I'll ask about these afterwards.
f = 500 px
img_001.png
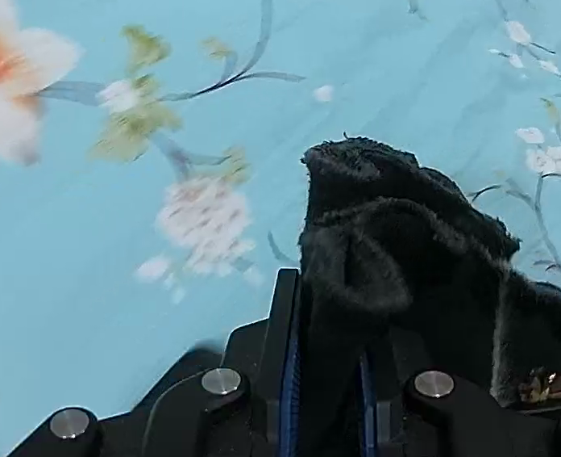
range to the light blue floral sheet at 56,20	25.6 cm
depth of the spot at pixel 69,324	22.0 cm
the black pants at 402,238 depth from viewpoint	10.3 cm
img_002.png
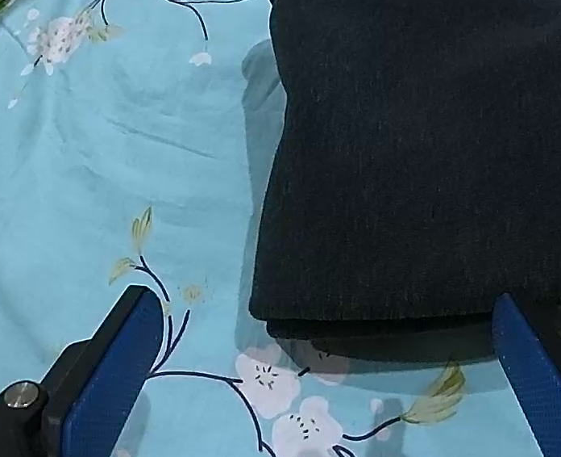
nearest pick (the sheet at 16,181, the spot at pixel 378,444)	the spot at pixel 378,444
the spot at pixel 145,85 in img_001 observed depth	27.1 cm
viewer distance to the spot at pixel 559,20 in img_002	15.2 cm
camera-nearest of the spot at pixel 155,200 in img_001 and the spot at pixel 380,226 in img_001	the spot at pixel 380,226 in img_001
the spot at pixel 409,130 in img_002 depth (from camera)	15.5 cm
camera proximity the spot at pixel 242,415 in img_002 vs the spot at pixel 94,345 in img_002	the spot at pixel 94,345 in img_002
